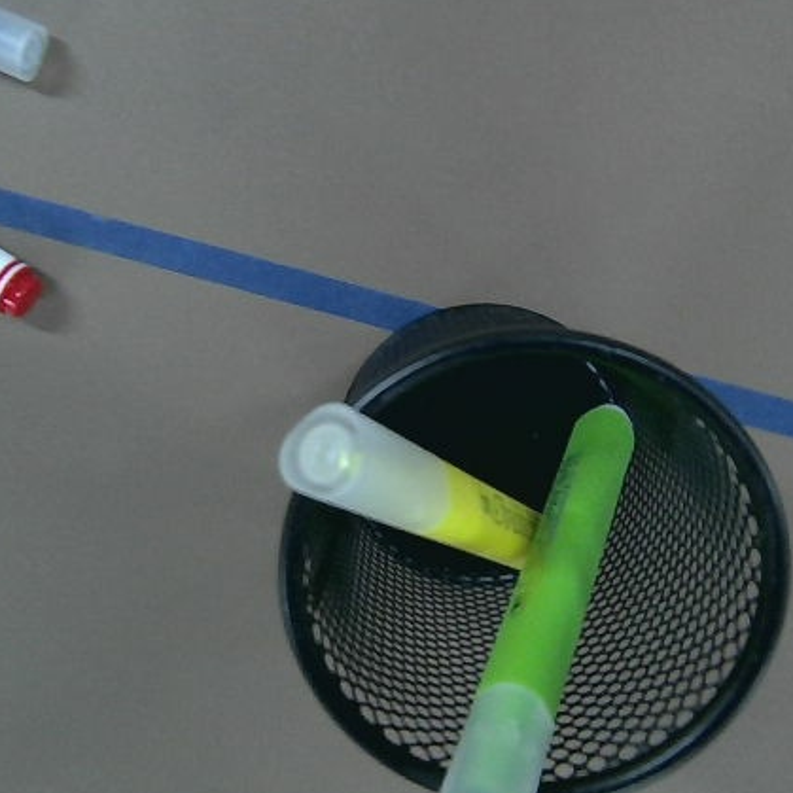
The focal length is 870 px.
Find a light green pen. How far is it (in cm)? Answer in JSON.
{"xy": [493, 775], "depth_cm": 14.7}
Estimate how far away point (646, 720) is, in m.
0.166
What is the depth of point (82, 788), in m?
0.271
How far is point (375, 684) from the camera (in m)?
0.174
